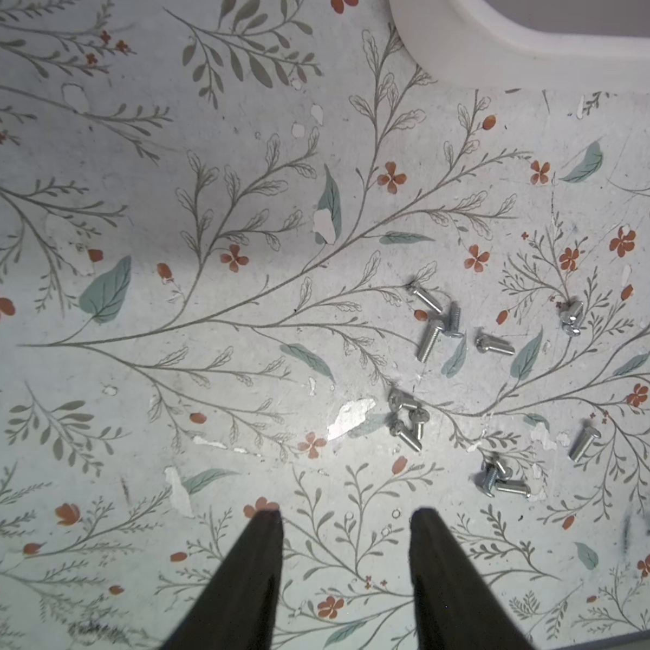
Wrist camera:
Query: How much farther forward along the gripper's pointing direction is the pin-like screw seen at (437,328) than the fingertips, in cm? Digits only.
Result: 11.1
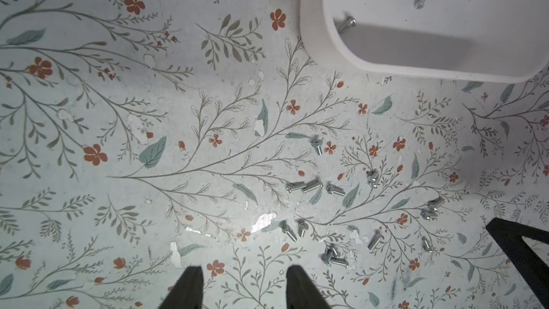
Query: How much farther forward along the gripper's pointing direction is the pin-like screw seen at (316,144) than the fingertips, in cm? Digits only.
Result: 14.3
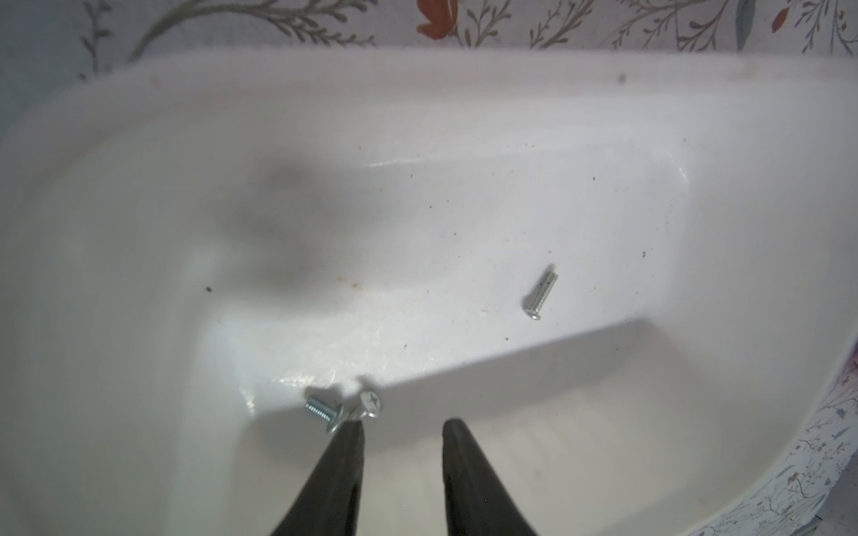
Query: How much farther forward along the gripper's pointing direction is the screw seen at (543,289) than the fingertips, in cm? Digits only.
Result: 5.3
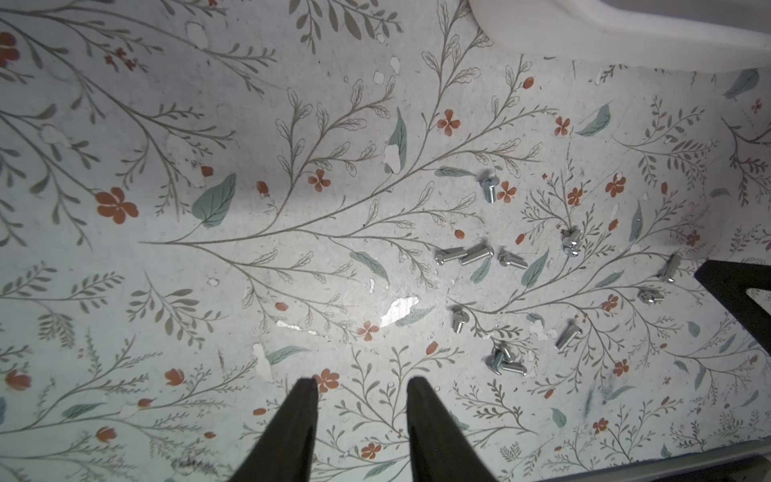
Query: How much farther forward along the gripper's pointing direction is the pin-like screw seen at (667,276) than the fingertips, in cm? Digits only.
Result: 13.1
